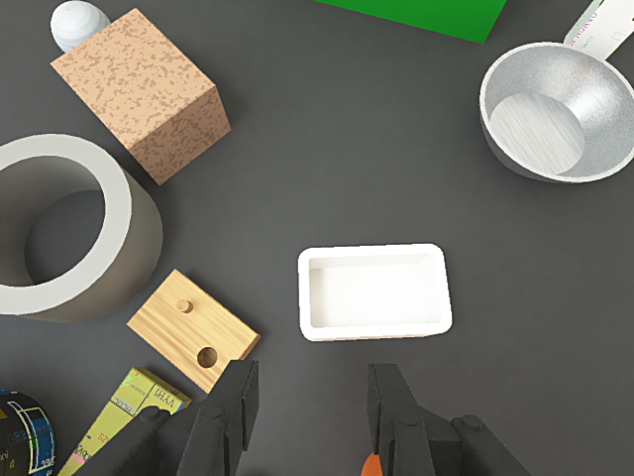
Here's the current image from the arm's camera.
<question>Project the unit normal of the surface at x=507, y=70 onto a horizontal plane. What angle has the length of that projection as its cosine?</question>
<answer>26 deg</answer>
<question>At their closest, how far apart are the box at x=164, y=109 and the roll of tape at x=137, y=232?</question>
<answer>0.01 m</answer>
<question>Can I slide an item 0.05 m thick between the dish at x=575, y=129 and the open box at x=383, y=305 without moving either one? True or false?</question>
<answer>True</answer>
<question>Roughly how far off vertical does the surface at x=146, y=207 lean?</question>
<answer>0 deg</answer>
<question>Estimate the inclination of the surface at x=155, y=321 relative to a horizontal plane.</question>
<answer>0 deg</answer>
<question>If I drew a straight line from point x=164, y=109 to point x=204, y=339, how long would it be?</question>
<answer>0.14 m</answer>
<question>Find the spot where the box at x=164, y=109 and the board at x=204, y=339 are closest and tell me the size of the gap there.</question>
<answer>0.07 m</answer>
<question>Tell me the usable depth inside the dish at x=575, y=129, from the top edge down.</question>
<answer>0.03 m</answer>
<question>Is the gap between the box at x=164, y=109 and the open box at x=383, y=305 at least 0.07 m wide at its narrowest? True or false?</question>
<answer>True</answer>
